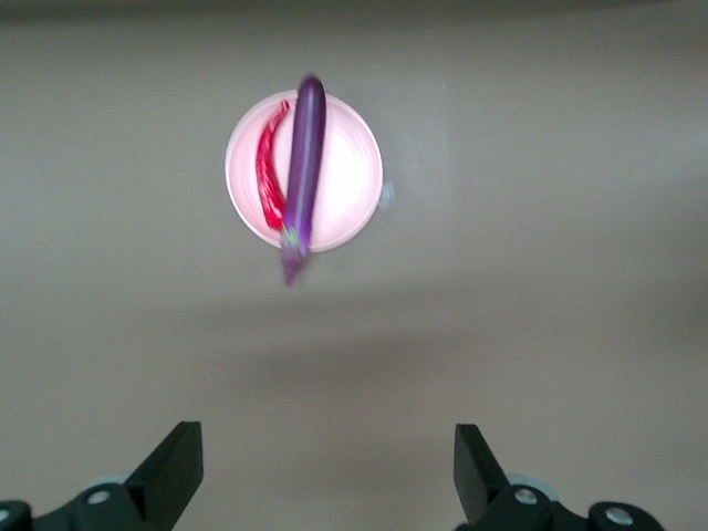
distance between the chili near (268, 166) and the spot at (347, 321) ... 23.0 centimeters
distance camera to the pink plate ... 56.1 centimeters
